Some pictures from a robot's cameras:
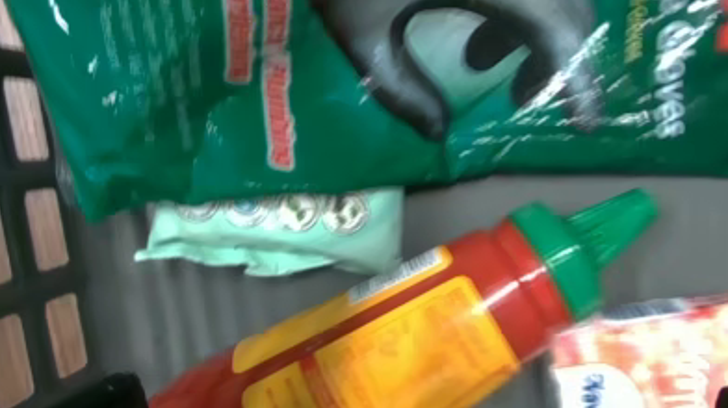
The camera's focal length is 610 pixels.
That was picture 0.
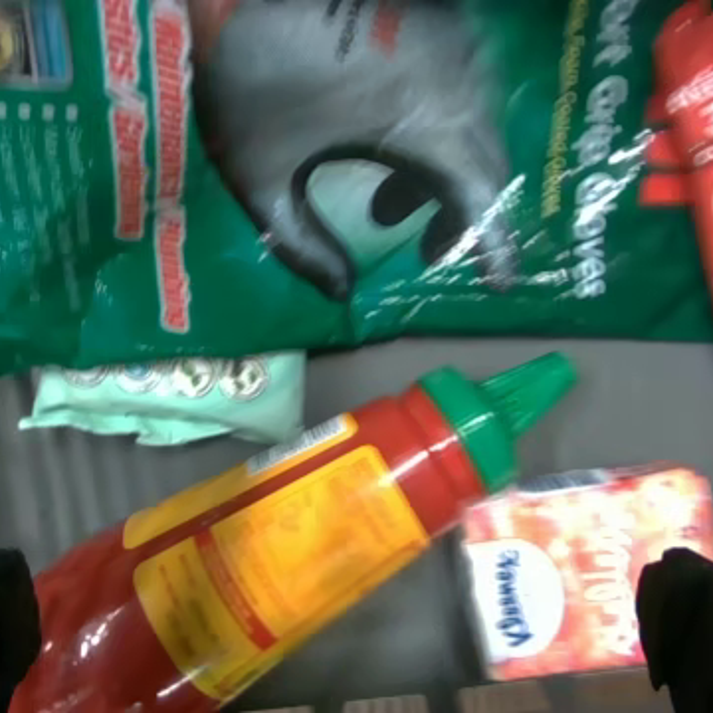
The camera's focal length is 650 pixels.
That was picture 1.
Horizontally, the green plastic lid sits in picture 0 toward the right.
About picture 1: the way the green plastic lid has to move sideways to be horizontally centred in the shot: left.
